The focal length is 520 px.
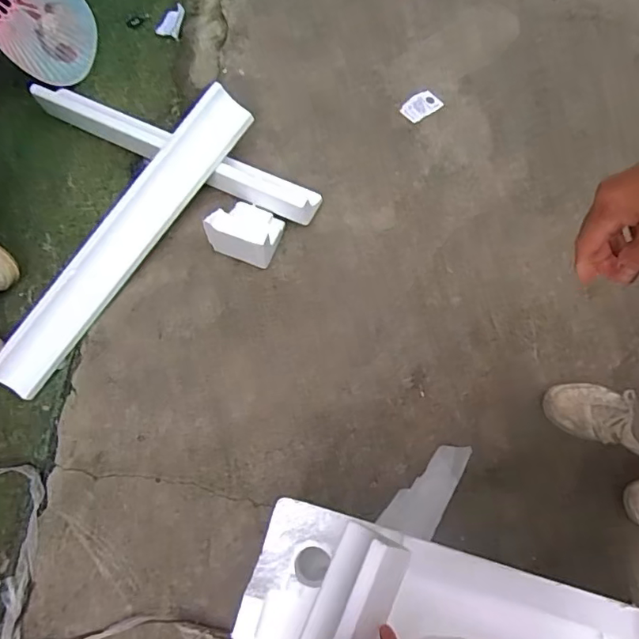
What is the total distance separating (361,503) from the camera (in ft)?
2.89

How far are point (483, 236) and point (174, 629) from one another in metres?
0.89

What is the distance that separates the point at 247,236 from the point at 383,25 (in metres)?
0.67

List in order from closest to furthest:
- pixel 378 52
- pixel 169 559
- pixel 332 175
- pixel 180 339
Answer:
pixel 169 559 → pixel 180 339 → pixel 332 175 → pixel 378 52

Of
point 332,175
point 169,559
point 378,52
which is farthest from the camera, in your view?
point 378,52

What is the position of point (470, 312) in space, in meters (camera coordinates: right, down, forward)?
(0.289, -0.012, 1.006)

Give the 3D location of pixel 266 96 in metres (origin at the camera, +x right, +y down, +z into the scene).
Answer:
(-0.118, -0.489, 1.157)

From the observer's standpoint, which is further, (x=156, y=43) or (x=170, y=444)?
(x=156, y=43)

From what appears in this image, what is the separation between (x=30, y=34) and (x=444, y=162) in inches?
36.12

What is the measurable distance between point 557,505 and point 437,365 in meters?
0.31

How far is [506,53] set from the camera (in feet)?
4.05

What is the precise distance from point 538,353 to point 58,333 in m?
0.90

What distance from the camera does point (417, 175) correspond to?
109.8cm

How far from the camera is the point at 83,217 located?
1.09 metres

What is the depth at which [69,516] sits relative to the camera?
0.87 m

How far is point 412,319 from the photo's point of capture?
0.99m

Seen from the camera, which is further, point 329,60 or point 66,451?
point 329,60

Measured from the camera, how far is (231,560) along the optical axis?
85.8 centimetres

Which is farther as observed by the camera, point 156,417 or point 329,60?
point 329,60

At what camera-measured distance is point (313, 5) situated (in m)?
1.22

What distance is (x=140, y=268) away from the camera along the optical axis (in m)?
1.01

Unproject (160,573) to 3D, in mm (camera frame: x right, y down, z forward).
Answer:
(-266, 426, 857)

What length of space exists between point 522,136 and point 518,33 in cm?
31.4
